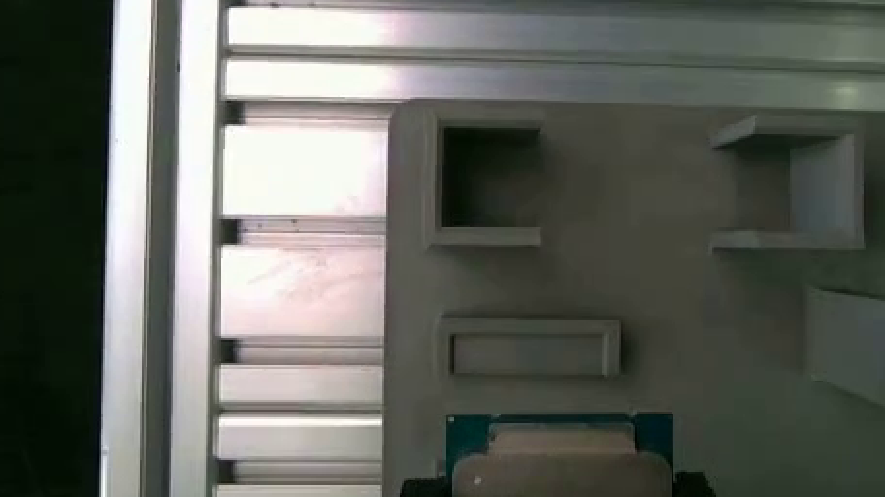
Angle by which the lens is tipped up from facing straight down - 3°
